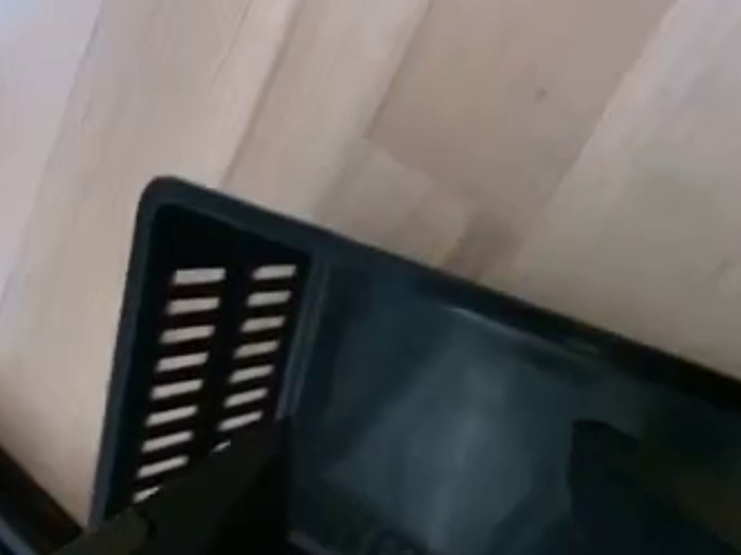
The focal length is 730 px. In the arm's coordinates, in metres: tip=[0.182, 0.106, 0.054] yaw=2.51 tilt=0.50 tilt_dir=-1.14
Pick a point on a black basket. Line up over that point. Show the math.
Black basket: at (433, 383)
Spot straight below the gripper: (525, 379)
Offset right in the picture ≈ -0.023 m
Offset up in the picture ≈ -0.003 m
Picture right, in the arm's axes = (cos(yaw), sin(yaw)) = (cos(2.51), sin(2.51)) = (-0.807, 0.590)
Picture up, in the arm's axes = (-sin(yaw), cos(yaw)) = (-0.590, -0.807)
Move = offset right × picture right + offset up × picture up = -0.023 × (-0.807, 0.590) + (-0.003) × (-0.590, -0.807) = (0.020, -0.011) m
New position = tip + move = (0.182, 0.106) + (0.020, -0.011) = (0.202, 0.095) m
Length of the move = √(0.020² + (-0.011)²) = 0.023 m
Lined up to begin with (within 0.02 m)? 0.023 ≥ 0.02, so no
